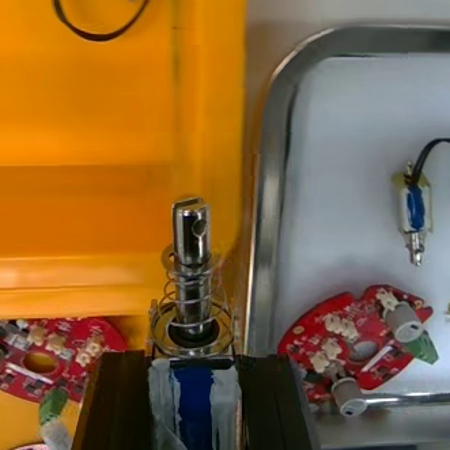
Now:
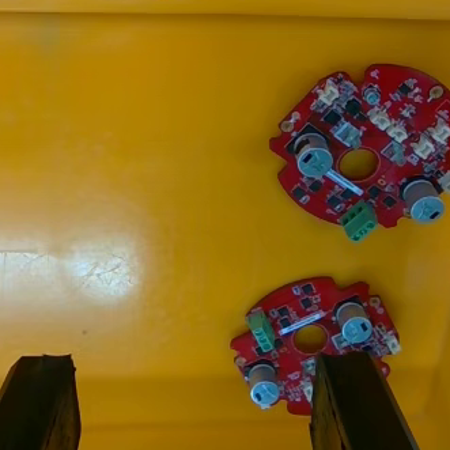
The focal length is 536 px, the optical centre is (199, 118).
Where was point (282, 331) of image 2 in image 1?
out of view
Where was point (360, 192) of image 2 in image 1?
[51, 381]
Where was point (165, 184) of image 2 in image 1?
out of view
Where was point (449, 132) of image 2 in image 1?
[103, 344]
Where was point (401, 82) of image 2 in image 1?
hidden
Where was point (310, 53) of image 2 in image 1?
out of view
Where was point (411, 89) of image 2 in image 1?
hidden
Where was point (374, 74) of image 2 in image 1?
hidden
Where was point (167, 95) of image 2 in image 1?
out of view
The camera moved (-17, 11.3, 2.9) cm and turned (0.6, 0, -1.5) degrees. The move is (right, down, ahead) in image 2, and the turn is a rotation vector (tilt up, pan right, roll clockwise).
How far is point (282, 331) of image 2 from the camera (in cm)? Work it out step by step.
In image 1: out of view, so can't triangulate
Depth ≈ 30.1 cm
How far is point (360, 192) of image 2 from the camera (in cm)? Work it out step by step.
In image 1: (51, 381)
Lens distortion: small
Without the rotation = (51, 381) rotated by (-0.6, 0, 1.5) degrees = (43, 384)
Parallax in x = 43 - 360 = -317 px
Pixels from centre = 43 - 199 = -156 px
Depth = (focal length · move right - pixels from centre · move ahead) / parallax = (536 · (-17) - (-156) · 2.9) / (-317) = (-9112 - (-452.4)) / (-317) = -8659.6 / (-317) = 27.3 cm
